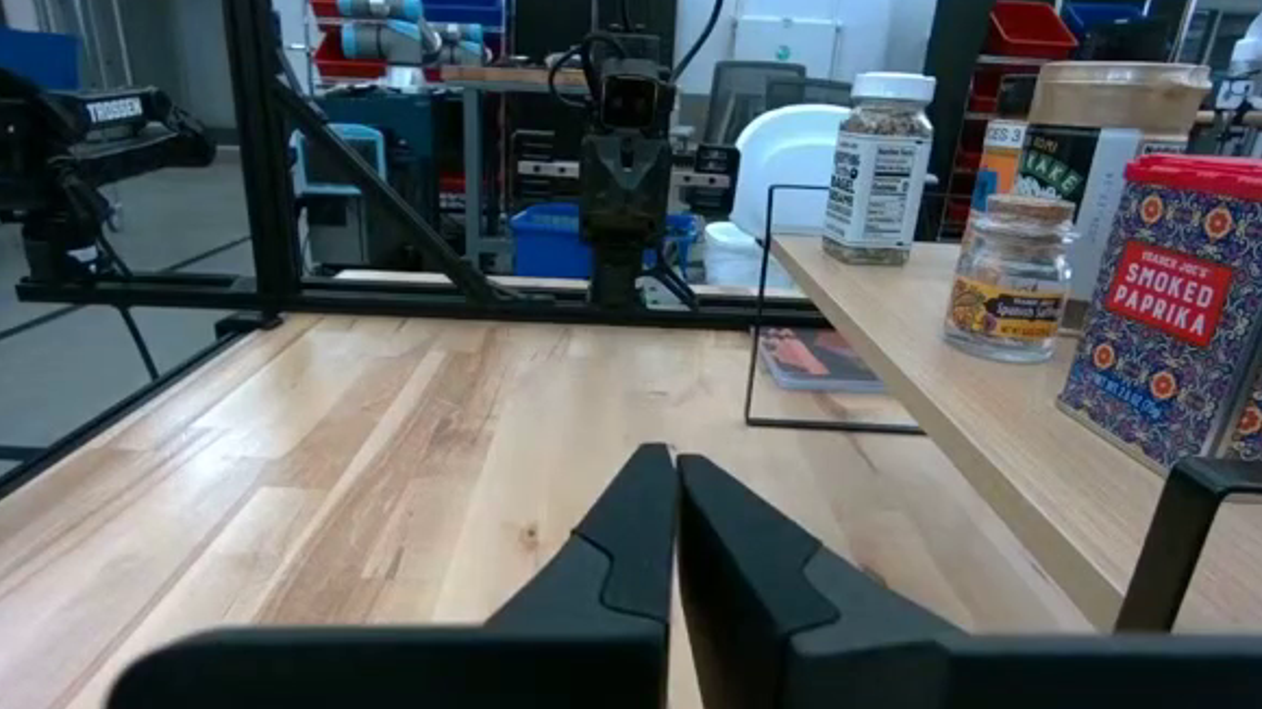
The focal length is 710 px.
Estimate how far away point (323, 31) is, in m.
2.533
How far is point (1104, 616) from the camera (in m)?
0.147
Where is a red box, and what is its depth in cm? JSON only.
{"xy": [1028, 35], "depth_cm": 429.7}
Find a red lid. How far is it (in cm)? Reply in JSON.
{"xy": [1250, 179], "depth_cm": 16.9}
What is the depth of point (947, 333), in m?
0.293
